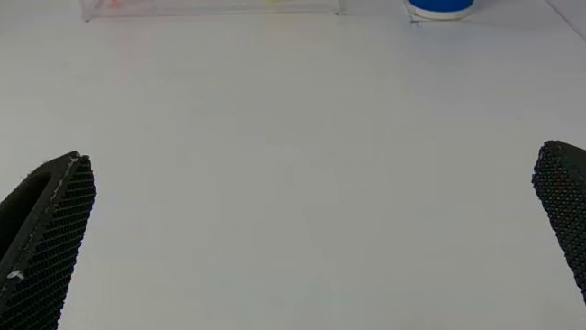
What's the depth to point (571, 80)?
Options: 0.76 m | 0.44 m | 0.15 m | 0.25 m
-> 0.44 m
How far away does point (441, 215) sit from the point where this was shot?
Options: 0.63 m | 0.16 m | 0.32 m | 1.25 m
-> 0.32 m
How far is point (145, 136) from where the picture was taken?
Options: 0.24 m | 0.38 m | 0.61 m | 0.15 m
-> 0.38 m
